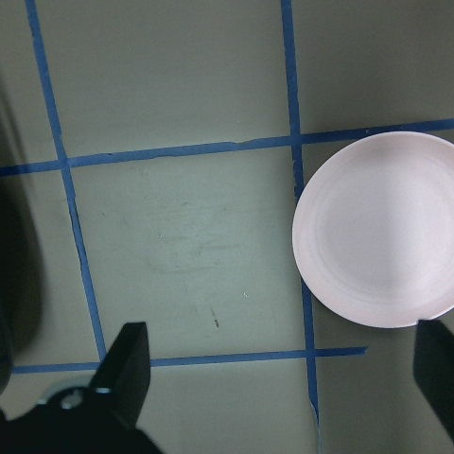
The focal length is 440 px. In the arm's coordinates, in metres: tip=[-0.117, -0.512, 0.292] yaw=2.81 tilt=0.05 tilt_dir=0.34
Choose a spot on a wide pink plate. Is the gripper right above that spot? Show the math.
Wide pink plate: pixel (395, 232)
Spot straight below the gripper: (278, 193)
Gap right in the image ≈ 0.118 m
Gap up in the image ≈ -0.040 m
Image right, in the arm's axes = (cos(yaw), sin(yaw)) = (cos(2.81), sin(2.81)) = (-0.946, 0.326)
Image up, in the arm's axes = (-sin(yaw), cos(yaw)) = (-0.326, -0.946)
Move = gap right × image right + gap up × image up = 0.118 × (-0.946, 0.326) + (-0.040) × (-0.326, -0.946) = (-0.099, 0.076) m
New position = tip + move = (-0.117, -0.512) + (-0.099, 0.076) = (-0.216, -0.436) m
Distance to move = √((-0.099)² + 0.076²) = 0.125 m
Lined up (within 0.02 m)? 0.125 ≥ 0.02, so no
